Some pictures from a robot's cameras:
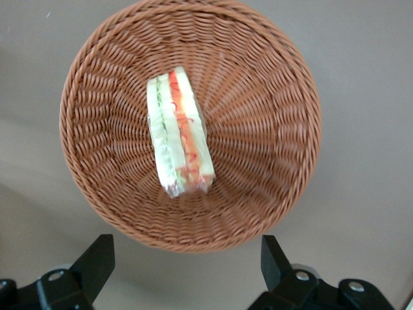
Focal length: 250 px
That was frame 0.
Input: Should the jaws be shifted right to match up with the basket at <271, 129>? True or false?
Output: true
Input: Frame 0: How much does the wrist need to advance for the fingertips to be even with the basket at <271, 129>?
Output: ~16.4 cm
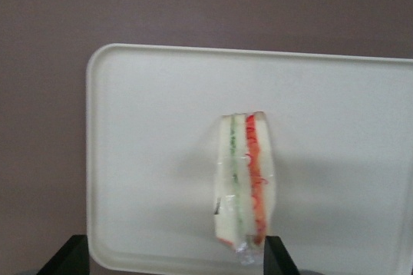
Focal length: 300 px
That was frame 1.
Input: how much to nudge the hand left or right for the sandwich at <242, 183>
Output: 5.6 cm right
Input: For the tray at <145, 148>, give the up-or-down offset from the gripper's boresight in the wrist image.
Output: 1.8 cm up
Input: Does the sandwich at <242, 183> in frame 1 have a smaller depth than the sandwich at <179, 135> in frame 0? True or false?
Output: false
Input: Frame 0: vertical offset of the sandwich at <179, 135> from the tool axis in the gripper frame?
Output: 6.1 cm up
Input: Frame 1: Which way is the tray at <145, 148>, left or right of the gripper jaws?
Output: left
